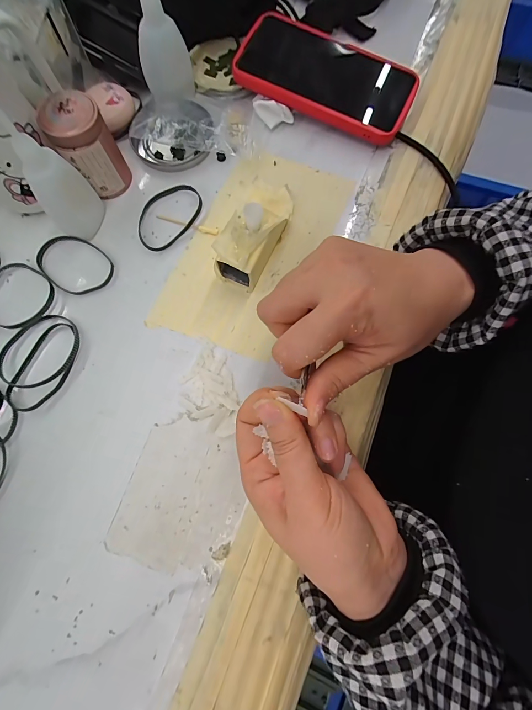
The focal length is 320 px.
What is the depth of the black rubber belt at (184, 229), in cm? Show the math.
Edges: (195, 188), (141, 243)
Actual size: about 7.0 cm
Apparent size = sqrt((195 - 141)^2 + (243 - 188)^2) = 77 px
Depth = focal length * actual size / apparent size = 320 * 7.0 / 77 = 29.1 cm
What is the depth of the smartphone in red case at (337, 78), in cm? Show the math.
Edges: (240, 44), (407, 116)
Actual size: about 17.6 cm
Apparent size = sqrt((407 - 240)^2 + (116 - 44)^2) = 182 px
Depth = focal length * actual size / apparent size = 320 * 17.6 / 182 = 30.9 cm
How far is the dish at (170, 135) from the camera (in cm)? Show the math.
Edges: (128, 134), (213, 134)
Actual size: about 8.0 cm
Apparent size = 213 - 128 = 85 px
Depth = focal length * actual size / apparent size = 320 * 8.0 / 85 = 30.1 cm
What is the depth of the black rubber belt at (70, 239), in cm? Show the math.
Edges: (36, 264), (114, 264)
Actual size: about 6.7 cm
Apparent size = 114 - 36 = 78 px
Depth = focal length * actual size / apparent size = 320 * 6.7 / 78 = 27.5 cm
